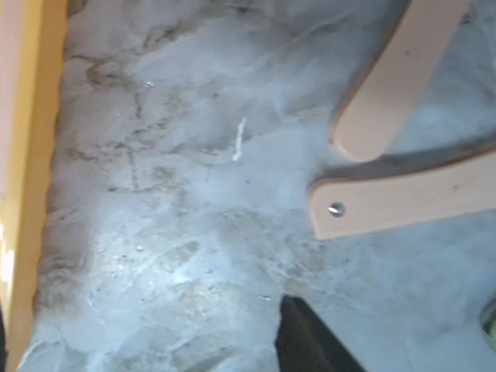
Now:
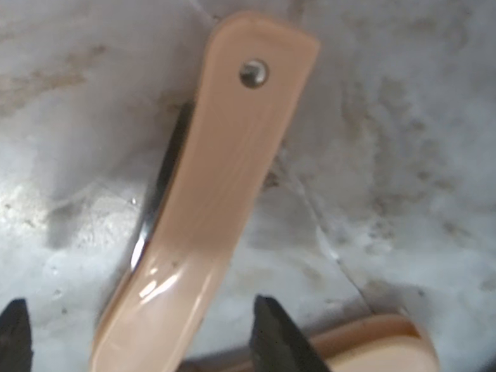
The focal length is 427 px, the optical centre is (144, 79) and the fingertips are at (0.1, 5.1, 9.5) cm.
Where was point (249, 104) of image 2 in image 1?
out of view
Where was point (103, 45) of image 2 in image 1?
out of view
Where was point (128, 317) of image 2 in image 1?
[365, 98]
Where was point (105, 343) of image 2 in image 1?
[346, 117]
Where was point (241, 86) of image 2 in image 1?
out of view
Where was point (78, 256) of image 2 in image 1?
[328, 63]
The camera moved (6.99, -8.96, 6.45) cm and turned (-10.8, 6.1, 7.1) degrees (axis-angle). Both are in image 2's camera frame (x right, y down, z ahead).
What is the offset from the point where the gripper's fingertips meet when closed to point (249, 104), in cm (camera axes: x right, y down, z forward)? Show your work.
Same point in image 1: out of view, so can't triangulate
Depth by eye ≈ 8.8 cm
Right of the camera = (x - centre x) * depth / focal length = (249 - 144) * 8.8 / 427 = 2.2 cm
Down from the camera = (y - centre y) * depth / focal length = (104 - 79) * 8.8 / 427 = 0.5 cm
Offset = (right, down, depth) - fingertips = (2.2, 0.5, 8.8) - (0.1, 5.1, 9.5) = (2.1, -4.6, -0.7) cm
Would the fingertips close on that exact spot? no
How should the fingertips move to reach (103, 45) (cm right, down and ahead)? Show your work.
Same point in image 1: out of view, so can't triangulate
Depth by eye ≈ 9.4 cm
Right of the camera = (x - centre x) * depth / focal length = (103 - 144) * 9.4 / 427 = -0.9 cm
Down from the camera = (y - centre y) * depth / focal length = (45 - 79) * 9.4 / 427 = -0.7 cm
Offset = (right, down, depth) - fingertips = (-0.9, -0.7, 9.4) - (0.1, 5.1, 9.5) = (-1.0, -5.8, -0.1) cm
Would the fingertips close on that exact spot? no
